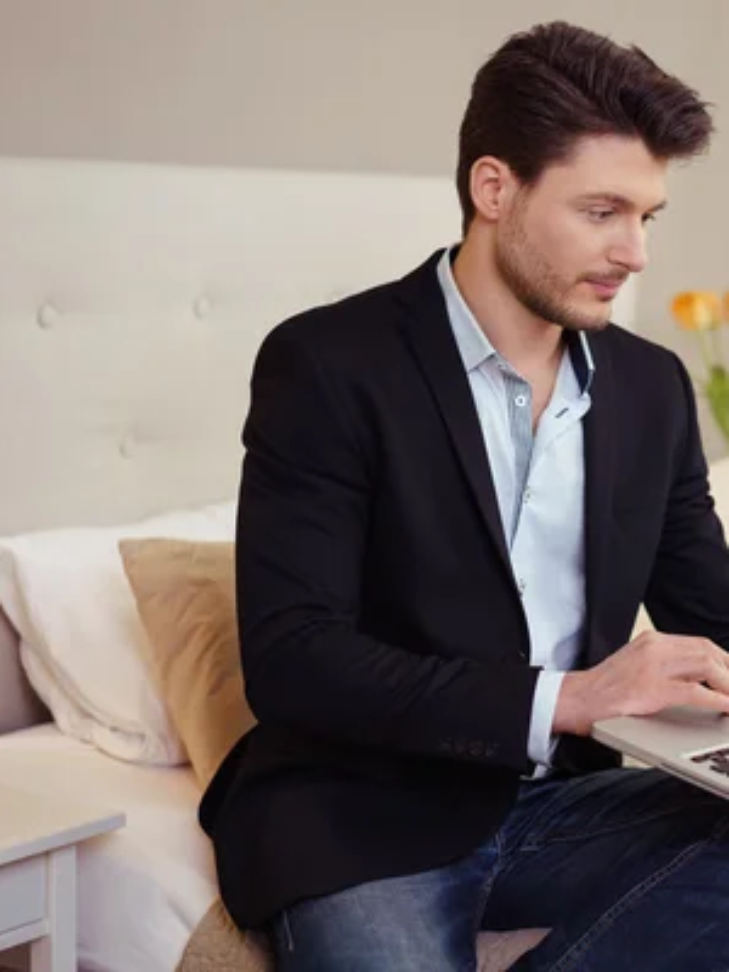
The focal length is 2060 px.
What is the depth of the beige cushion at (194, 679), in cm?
242.4
